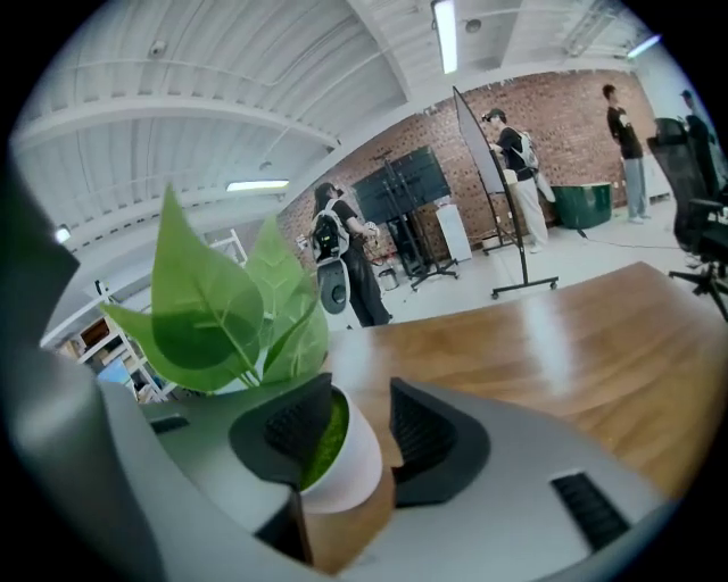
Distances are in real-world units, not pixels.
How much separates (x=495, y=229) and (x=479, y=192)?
640 mm

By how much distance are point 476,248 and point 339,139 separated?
319.3 centimetres

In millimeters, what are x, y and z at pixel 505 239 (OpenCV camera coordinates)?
(2241, -772, 2217)

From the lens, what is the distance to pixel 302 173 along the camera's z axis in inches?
127.50

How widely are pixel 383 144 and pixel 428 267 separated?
2.25 m

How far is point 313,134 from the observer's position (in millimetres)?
2077

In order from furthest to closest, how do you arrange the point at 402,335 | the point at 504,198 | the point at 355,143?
1. the point at 355,143
2. the point at 504,198
3. the point at 402,335

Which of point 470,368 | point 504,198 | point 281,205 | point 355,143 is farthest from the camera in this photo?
point 281,205

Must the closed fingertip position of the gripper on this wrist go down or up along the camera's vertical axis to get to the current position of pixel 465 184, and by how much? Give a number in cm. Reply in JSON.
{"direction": "up", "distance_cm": 167.7}

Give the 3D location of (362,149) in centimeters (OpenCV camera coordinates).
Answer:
(-3.2, -248.4, 259.0)

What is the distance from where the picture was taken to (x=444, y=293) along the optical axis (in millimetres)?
1809

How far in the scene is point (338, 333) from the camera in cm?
42.0

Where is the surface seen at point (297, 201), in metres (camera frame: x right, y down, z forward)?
(-1.552, -2.011, 3.615)

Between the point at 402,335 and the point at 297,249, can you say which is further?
the point at 297,249

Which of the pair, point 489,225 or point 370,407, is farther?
point 489,225

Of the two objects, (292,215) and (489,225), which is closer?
(489,225)

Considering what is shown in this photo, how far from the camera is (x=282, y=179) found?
102.44 inches

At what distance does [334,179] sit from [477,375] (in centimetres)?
371.5

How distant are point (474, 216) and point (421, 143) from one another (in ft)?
4.79

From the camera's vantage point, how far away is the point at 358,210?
3.10 meters

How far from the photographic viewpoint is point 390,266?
2819mm

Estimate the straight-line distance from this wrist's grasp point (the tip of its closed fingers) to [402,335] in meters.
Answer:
0.21

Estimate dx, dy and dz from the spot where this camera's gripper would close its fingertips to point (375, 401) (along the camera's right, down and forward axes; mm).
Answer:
(22, 90, 86)

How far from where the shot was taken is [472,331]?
0.739 feet

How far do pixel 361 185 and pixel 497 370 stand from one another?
2.56 m

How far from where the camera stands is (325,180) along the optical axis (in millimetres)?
3119

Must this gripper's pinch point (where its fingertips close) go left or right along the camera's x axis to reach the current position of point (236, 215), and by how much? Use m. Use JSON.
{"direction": "left", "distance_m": 2.556}
